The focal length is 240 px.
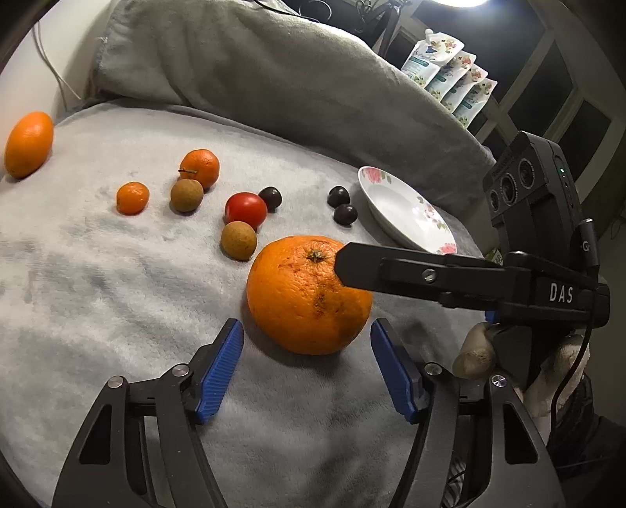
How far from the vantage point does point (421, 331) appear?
0.199 m

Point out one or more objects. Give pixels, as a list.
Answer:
- grey blanket (98, 296)

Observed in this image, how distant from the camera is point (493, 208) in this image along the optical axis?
14.3 cm

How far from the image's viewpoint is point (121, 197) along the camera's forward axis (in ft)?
0.432

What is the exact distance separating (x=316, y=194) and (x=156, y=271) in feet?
0.639

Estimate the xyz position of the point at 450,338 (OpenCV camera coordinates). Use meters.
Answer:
(0.149, 0.084, 0.212)

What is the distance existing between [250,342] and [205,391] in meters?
0.061

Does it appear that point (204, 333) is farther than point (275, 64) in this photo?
No

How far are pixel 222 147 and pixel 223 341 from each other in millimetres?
238

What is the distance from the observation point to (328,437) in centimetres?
10.7

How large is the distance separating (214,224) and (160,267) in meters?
0.060

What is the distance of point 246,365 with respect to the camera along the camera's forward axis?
0.390ft

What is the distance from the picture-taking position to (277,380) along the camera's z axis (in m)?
0.120

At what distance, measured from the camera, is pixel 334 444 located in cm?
10.5

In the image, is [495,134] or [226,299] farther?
[495,134]

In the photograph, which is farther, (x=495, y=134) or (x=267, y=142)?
(x=495, y=134)

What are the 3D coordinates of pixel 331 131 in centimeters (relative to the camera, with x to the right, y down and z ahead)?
(3.7, -20.0, 33.6)

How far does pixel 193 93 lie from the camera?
258 mm
